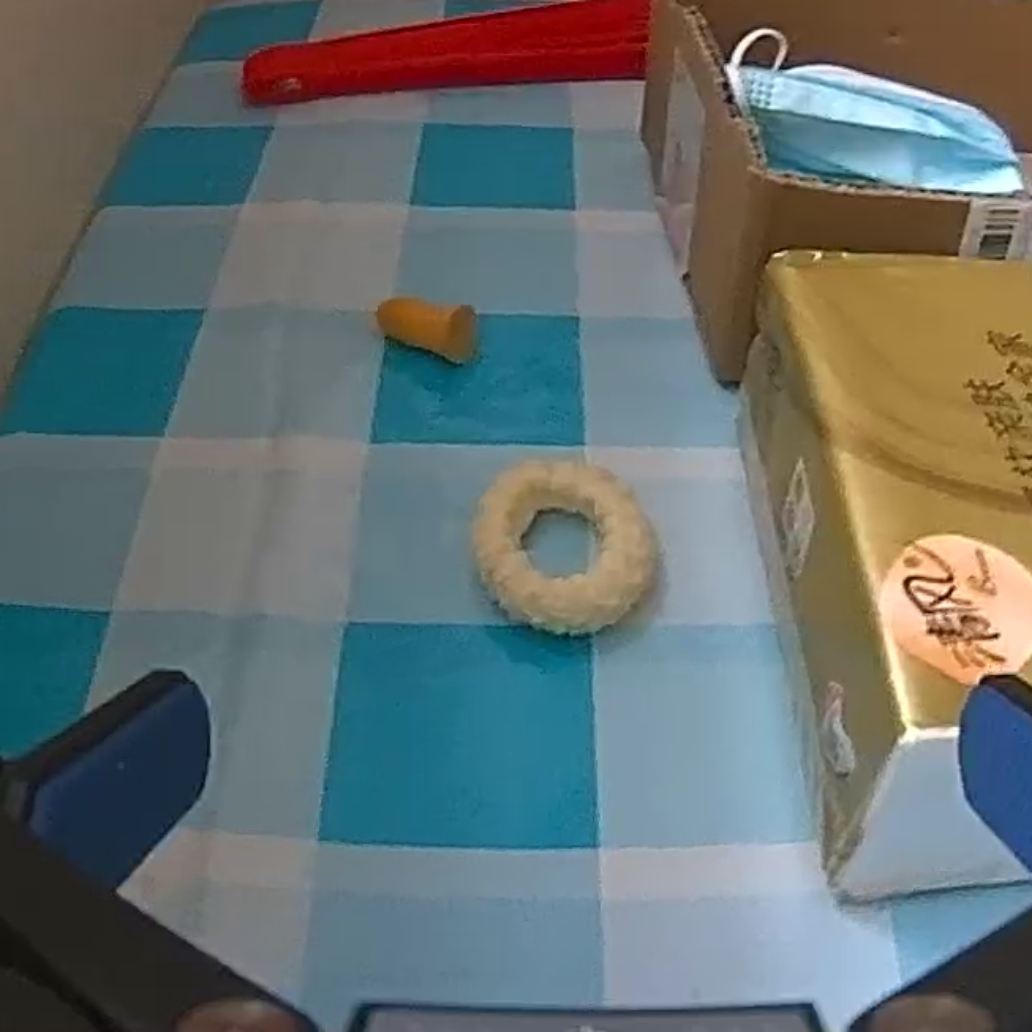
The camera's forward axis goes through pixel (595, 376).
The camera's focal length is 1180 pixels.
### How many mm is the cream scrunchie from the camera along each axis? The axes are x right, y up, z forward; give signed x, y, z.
[-4, -43, 247]

